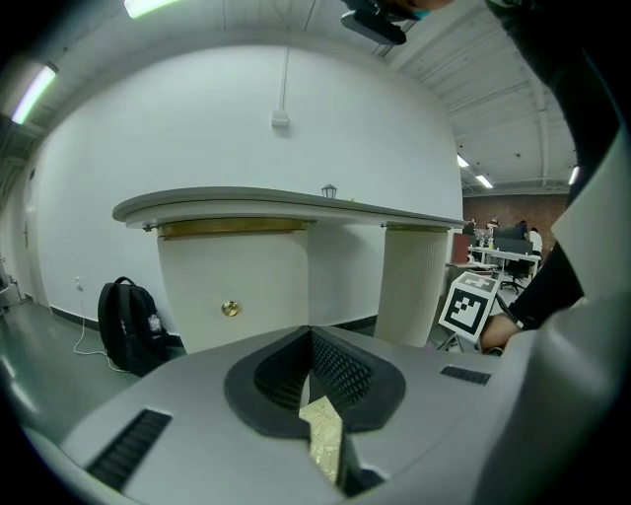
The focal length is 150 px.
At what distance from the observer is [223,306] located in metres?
0.20

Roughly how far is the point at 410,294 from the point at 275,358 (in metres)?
0.65

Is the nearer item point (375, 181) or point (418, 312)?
point (418, 312)

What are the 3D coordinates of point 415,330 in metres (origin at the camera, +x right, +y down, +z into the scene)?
(0.457, 0.351, 0.541)

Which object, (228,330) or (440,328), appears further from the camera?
(440,328)

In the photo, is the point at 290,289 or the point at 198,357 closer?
the point at 198,357

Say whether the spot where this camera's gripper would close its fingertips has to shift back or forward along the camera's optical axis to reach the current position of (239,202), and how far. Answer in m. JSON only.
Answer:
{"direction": "forward", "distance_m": 0.047}

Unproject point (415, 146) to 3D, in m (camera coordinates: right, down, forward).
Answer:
(0.814, -0.839, 0.894)

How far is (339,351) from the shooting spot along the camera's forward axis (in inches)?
2.94

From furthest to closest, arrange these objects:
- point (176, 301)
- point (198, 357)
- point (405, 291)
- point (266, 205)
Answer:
point (405, 291)
point (176, 301)
point (266, 205)
point (198, 357)

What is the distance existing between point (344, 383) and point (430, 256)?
1.944 feet

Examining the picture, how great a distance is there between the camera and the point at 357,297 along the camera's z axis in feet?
3.04

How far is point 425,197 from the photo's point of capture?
977 mm

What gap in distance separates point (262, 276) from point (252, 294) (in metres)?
0.03

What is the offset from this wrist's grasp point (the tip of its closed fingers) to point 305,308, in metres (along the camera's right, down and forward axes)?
(-0.028, 0.096, 0.273)

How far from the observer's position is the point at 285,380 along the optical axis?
75 mm

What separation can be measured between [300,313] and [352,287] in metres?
0.63

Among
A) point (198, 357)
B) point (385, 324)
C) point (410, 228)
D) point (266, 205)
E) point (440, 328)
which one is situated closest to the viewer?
point (198, 357)

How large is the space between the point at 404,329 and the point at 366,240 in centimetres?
53.8

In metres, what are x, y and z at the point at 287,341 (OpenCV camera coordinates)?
(-0.016, 0.056, 0.084)

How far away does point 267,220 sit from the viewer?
239mm

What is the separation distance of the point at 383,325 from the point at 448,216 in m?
1.25

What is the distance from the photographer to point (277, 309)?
0.889 ft

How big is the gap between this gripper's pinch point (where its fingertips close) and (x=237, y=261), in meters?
0.17

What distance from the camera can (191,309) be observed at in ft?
0.68

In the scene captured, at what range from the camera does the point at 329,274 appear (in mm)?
852

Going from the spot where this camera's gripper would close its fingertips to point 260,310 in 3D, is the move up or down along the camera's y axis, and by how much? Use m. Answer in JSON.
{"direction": "down", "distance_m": 0.049}
